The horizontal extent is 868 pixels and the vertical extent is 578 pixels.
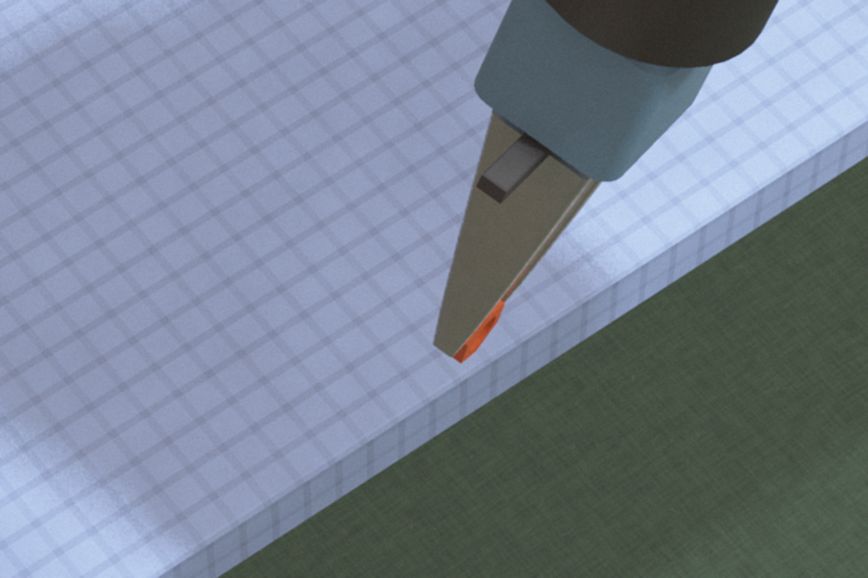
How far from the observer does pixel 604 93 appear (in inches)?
36.99

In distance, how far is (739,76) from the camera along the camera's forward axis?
1.294 meters

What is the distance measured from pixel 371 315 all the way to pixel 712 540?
88.6cm

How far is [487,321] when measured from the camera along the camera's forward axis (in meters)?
1.049

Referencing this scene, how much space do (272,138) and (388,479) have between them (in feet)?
2.793

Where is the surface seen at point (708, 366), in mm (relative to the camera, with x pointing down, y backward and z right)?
(47, -2156, 166)

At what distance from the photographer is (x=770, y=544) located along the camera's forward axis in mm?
2091

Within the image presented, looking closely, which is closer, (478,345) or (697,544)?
(478,345)

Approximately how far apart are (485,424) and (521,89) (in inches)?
46.66

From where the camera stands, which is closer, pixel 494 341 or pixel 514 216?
pixel 514 216

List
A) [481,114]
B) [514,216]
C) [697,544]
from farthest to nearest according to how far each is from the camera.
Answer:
1. [697,544]
2. [481,114]
3. [514,216]

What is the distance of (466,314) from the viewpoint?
3.374ft

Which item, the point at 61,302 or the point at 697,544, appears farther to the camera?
the point at 697,544

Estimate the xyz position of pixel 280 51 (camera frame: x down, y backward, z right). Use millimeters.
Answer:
(-87, -1298, -56)

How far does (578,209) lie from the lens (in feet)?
3.358

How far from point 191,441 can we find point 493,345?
11.0cm

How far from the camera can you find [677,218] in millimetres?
1261

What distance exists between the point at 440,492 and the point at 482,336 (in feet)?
3.447

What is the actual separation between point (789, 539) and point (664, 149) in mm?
849

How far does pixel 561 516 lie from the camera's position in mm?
2099

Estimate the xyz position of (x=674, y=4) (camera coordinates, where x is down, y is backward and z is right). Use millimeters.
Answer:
(-72, -907, 61)

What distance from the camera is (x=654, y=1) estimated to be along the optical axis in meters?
0.907

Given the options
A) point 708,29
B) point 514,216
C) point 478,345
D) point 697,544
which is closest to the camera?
point 708,29
